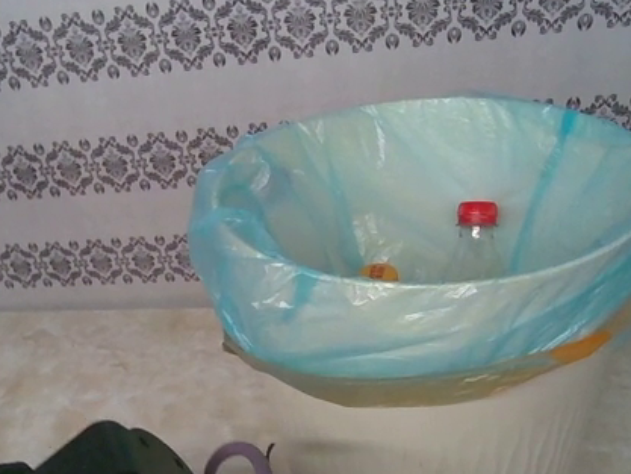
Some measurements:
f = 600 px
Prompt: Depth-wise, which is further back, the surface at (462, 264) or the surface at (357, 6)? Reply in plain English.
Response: The surface at (357, 6) is farther.

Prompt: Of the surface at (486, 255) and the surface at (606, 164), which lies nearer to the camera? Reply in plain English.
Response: The surface at (606, 164) is nearer the lens.

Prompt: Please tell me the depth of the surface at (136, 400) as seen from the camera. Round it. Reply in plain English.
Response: It's roughly 64 cm from the lens.

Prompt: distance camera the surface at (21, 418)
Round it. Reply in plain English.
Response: The depth is 63 cm.

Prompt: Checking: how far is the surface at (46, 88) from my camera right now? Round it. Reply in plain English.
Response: Maybe 67 cm.

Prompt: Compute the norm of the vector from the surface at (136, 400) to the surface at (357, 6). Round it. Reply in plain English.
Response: I get 47 cm.

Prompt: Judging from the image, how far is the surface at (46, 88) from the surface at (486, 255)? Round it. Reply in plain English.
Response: Somewhere around 51 cm.

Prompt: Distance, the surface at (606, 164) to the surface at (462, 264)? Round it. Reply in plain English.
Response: They're about 13 cm apart.

